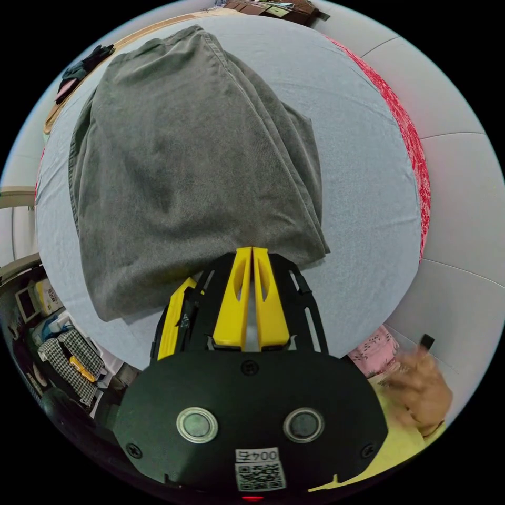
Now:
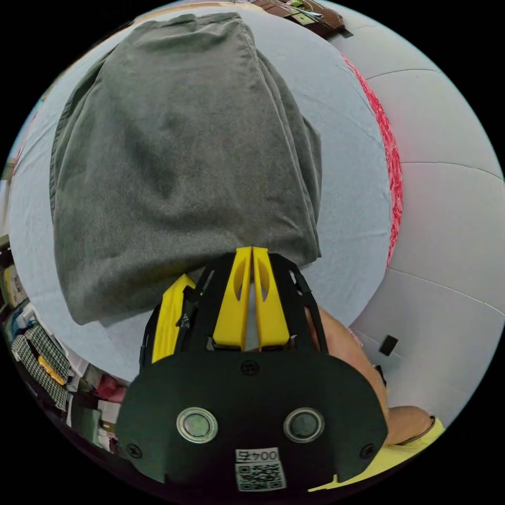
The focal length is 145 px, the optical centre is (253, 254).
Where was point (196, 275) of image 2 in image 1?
[198, 277]
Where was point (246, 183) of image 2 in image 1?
[235, 186]
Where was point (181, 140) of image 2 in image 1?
[171, 159]
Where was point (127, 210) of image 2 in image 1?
[136, 226]
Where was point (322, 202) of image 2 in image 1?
[328, 192]
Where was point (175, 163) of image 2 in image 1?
[169, 181]
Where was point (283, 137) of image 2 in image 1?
[265, 132]
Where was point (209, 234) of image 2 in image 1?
[206, 239]
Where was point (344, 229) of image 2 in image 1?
[362, 218]
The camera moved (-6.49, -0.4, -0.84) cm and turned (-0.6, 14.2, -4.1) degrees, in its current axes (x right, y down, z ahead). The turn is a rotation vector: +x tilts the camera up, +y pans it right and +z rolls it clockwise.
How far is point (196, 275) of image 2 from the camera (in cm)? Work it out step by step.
Match in image 1: (198, 277)
Lens distortion: small
Corrected for the turn = (198, 277) rotated by (0.6, -14.2, 4.1) degrees = (150, 273)
Disparity in x = 150 - 196 = -46 px
Pixels from centre = 150 - 253 = -103 px
Depth = (focal length * move right - pixels from centre * move ahead) / disparity = (145 * (-6.49) - (-103) * (-0.84)) / (-46) = (-941.05 - 86.52) / (-46) = -1027.57 / (-46) = 22.3 cm
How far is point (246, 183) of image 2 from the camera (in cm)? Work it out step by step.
Match in image 1: (235, 186)
Lens distortion: small
Corrected for the turn = (235, 186) rotated by (0.6, -14.2, 4.1) degrees = (202, 177)
Disparity in x = 202 - 246 = -44 px
Pixels from centre = 202 - 253 = -51 px
Depth = (focal length * move right - pixels from centre * move ahead) / disparity = (145 * (-6.49) - (-51) * (-0.84)) / (-44) = (-941.05 - 42.84) / (-44) = -983.89 / (-44) = 22.4 cm
